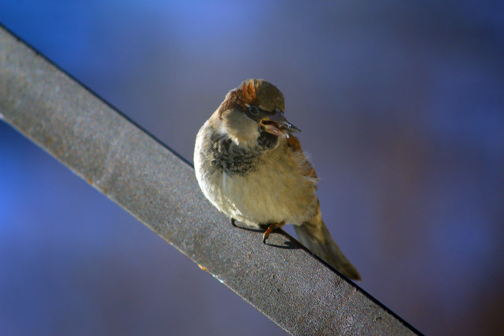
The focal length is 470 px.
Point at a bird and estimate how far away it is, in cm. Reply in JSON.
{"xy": [263, 170], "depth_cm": 18.3}
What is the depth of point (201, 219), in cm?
18.4
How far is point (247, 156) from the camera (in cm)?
18.1
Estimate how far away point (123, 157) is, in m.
0.19
